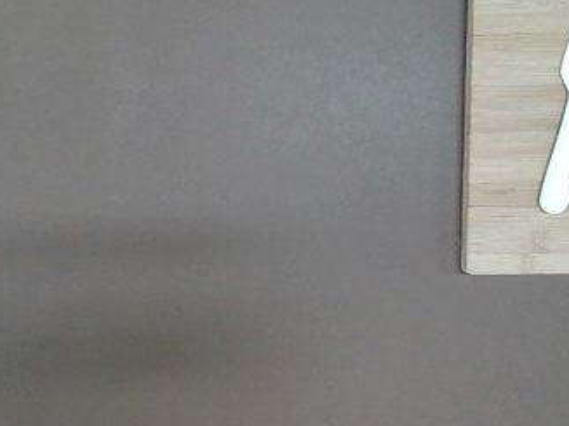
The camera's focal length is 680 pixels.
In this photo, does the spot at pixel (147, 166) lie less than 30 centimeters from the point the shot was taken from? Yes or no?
no

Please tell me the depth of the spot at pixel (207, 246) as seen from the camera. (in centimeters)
roughly 55.2 centimeters

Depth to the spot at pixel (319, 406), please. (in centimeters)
roughly 56.6 centimeters

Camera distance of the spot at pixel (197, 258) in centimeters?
roughly 55.3 centimeters

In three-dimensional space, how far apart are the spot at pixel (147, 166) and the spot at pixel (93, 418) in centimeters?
roughly 22.2 centimeters

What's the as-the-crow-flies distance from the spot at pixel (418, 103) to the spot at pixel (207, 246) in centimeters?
roughly 20.4 centimeters

